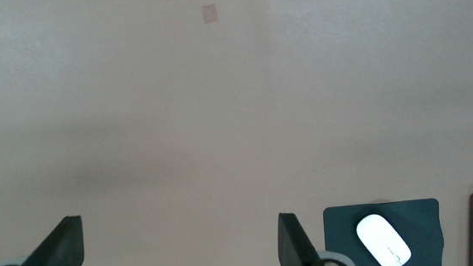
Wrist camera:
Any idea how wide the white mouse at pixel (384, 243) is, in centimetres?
~5.9 centimetres.
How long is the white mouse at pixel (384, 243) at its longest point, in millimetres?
~106 millimetres.
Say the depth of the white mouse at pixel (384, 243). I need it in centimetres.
~57.0 centimetres.
